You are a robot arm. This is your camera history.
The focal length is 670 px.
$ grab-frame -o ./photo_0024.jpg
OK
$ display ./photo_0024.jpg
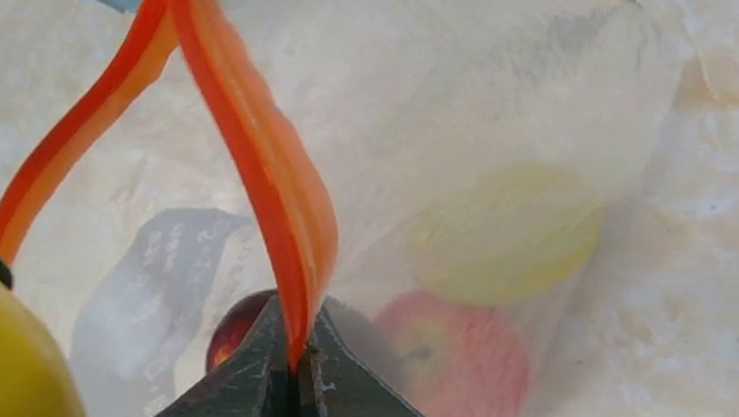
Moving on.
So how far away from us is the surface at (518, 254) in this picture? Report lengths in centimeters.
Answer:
36.4 centimeters.
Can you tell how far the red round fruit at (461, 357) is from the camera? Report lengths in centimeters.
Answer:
35.5 centimeters.
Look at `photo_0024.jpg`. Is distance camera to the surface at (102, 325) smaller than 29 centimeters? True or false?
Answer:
False.
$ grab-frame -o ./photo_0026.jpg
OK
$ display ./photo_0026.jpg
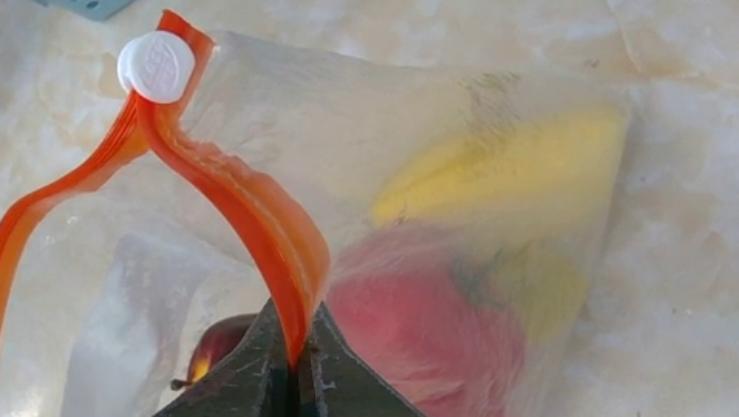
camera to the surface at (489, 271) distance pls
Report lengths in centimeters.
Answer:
34.7 centimeters.
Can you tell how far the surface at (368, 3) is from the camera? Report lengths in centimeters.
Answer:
39.5 centimeters.
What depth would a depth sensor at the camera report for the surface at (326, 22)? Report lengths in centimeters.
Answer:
40.1 centimeters.
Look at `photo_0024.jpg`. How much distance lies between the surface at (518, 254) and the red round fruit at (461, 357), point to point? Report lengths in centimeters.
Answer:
6.3 centimeters.
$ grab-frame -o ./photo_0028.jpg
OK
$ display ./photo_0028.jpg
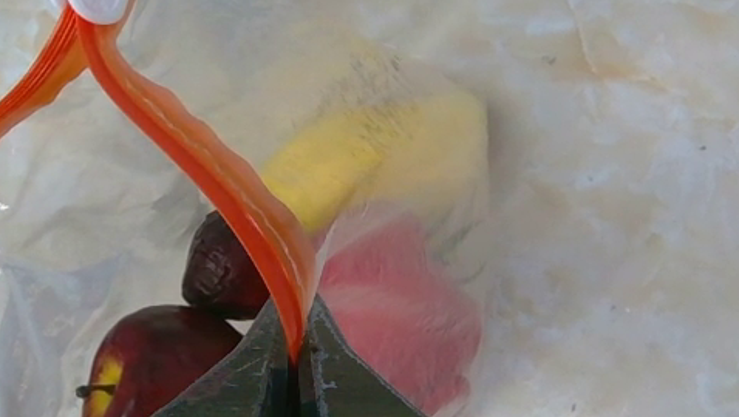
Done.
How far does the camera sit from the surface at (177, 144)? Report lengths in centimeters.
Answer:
11.4 centimeters.
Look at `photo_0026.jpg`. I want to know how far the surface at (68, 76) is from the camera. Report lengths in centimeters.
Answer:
44.7 centimeters.
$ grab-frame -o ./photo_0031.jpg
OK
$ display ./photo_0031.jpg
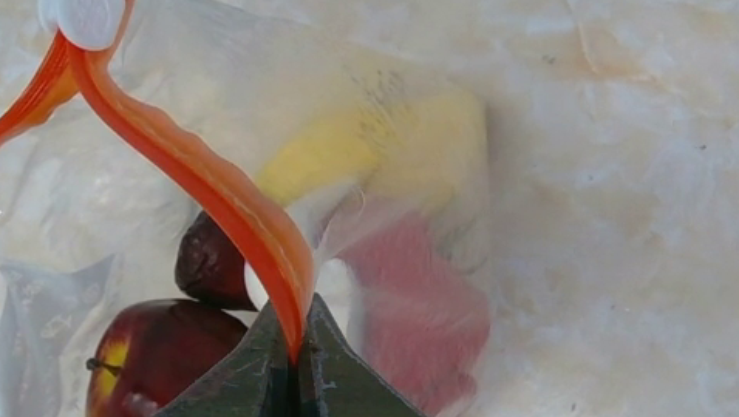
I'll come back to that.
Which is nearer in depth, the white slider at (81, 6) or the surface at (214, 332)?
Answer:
The white slider at (81, 6).
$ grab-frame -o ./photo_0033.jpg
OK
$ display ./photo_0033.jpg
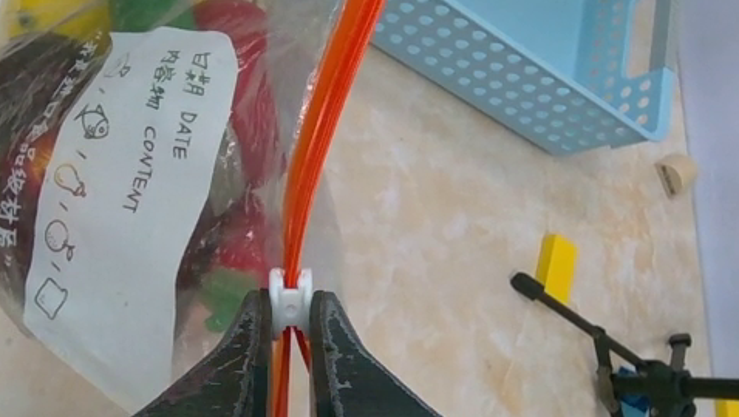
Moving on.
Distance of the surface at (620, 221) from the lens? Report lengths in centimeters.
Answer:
57.7 centimeters.
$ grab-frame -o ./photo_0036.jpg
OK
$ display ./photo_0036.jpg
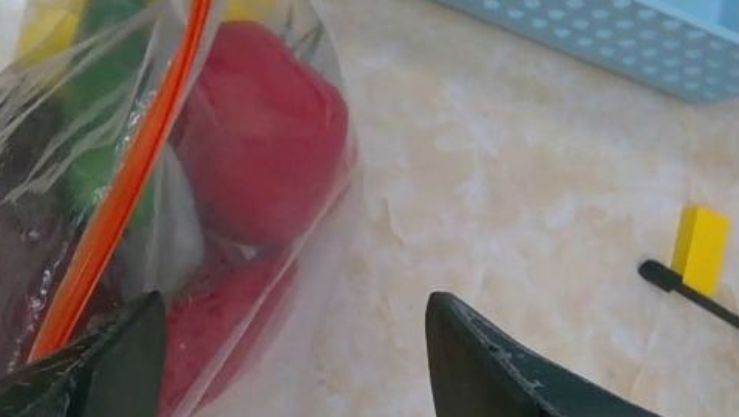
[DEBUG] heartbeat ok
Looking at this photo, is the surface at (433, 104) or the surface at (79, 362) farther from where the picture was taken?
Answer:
The surface at (433, 104).
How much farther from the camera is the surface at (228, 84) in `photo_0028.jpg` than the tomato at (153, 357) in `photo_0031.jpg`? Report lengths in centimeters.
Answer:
13.1 centimeters.
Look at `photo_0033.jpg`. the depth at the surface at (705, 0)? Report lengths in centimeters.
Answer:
68.7 centimeters.
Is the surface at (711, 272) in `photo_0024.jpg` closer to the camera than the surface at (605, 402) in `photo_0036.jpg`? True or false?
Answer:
False.
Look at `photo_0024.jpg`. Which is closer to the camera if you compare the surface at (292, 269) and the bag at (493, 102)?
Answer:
The surface at (292, 269).
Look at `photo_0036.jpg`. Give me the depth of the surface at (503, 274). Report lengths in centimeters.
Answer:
37.7 centimeters.
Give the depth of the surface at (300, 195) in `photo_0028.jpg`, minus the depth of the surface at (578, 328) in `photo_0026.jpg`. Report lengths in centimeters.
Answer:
-4.8 centimeters.
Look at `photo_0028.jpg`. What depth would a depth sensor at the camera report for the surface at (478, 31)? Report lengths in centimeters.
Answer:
36.7 centimeters.
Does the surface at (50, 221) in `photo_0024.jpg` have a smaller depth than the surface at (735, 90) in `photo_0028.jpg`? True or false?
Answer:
False.
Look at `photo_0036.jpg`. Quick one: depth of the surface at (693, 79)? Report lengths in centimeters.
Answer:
39.3 centimeters.
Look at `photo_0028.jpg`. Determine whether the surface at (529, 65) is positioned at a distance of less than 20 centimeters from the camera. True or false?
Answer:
False.
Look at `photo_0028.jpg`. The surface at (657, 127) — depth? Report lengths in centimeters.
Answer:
35.1 centimeters.
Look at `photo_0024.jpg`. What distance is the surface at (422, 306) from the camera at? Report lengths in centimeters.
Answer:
36.2 centimeters.
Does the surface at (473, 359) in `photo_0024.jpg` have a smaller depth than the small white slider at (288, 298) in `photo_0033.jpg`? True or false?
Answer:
False.
